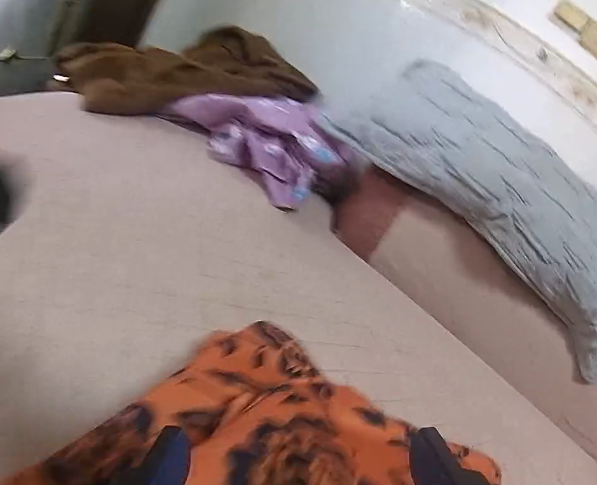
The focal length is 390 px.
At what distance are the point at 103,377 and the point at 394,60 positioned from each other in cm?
90.5

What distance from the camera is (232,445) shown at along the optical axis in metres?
0.16

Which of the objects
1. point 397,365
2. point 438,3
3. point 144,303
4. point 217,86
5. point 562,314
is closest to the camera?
point 144,303

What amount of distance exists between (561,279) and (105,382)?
0.60 m

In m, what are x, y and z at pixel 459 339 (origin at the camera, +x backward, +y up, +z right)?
(-0.604, -0.153, 0.273)

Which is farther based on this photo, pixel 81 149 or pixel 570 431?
pixel 570 431

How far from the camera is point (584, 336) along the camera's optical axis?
0.51 meters

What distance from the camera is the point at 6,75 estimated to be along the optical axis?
72.6cm

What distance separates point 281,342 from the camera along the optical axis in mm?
275

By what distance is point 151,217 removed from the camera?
0.41m

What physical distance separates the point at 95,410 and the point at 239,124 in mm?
505

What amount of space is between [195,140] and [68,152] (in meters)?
0.24

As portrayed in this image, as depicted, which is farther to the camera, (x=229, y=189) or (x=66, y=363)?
(x=229, y=189)

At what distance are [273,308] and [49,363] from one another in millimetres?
228

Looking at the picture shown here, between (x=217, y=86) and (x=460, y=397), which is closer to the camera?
(x=460, y=397)

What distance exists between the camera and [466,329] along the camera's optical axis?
1.965ft

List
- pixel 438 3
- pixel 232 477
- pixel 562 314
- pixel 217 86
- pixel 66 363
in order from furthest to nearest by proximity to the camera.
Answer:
pixel 438 3 > pixel 217 86 > pixel 562 314 > pixel 66 363 > pixel 232 477

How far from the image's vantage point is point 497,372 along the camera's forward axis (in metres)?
0.58

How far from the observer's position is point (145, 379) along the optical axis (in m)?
0.24

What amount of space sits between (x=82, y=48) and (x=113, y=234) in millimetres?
589

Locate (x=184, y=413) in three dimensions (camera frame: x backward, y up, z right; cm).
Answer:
(-18.8, -8.9, -6.2)

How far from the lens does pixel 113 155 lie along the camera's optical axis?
483 millimetres

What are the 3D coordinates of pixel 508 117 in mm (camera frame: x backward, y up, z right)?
(-700, 280, 426)
